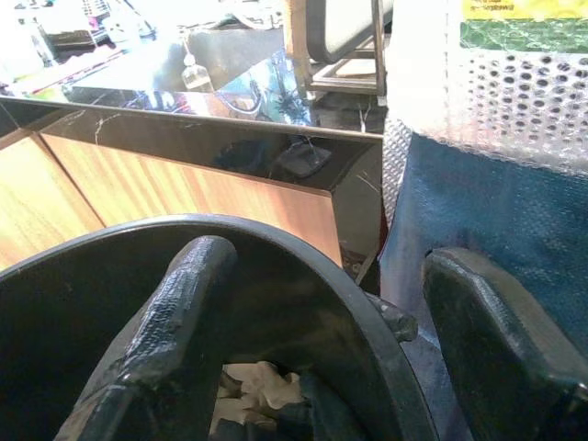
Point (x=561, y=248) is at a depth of 24 centimeters.
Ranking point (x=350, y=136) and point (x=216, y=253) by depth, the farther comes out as point (x=350, y=136).
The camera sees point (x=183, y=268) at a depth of 8 centimeters.
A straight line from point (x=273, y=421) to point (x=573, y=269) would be 22 centimeters long.
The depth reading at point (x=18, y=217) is 99 centimeters.
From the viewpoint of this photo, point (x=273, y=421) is 26 centimeters away.
